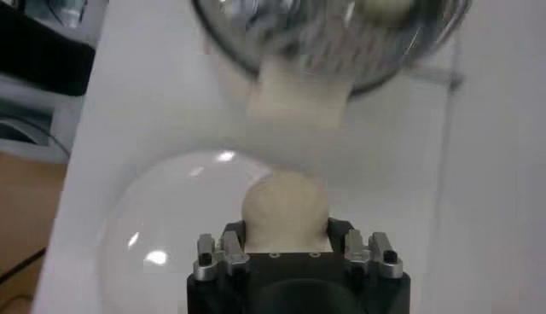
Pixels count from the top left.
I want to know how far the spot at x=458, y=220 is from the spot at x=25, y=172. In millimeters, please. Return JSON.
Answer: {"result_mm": 1364}
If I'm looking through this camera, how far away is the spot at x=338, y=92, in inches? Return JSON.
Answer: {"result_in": 10.4}
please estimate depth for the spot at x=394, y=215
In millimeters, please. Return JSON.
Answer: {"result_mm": 478}
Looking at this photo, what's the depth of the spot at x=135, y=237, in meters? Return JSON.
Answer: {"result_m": 0.400}
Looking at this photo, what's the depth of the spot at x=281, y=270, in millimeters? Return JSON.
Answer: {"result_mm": 151}
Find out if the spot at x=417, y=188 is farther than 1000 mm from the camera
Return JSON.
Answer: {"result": false}
